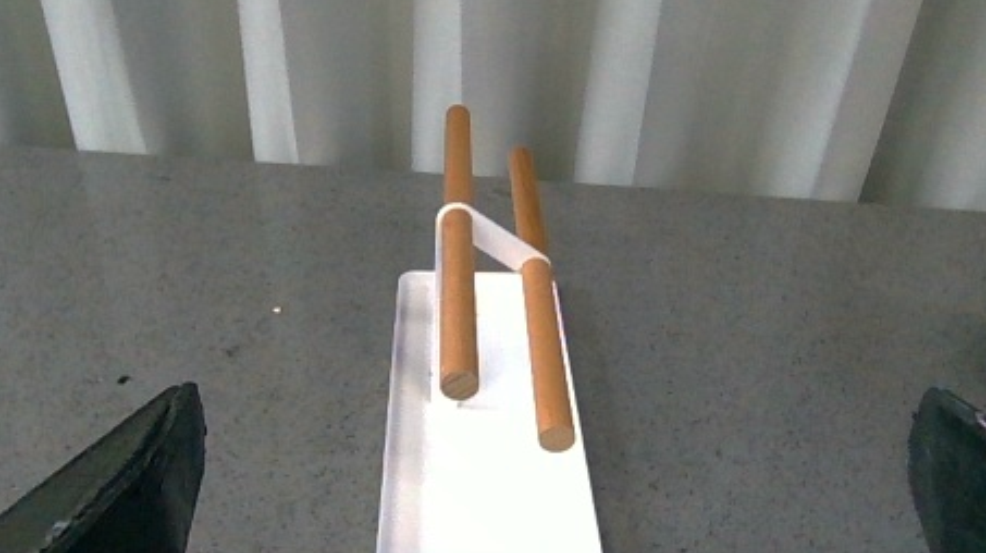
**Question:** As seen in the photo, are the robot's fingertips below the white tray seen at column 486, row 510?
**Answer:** No.

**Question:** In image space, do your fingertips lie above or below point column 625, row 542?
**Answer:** Above.

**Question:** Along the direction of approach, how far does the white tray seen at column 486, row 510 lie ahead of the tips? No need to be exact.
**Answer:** 23cm.

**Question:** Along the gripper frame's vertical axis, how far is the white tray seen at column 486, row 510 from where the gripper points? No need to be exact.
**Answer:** Down 27cm.

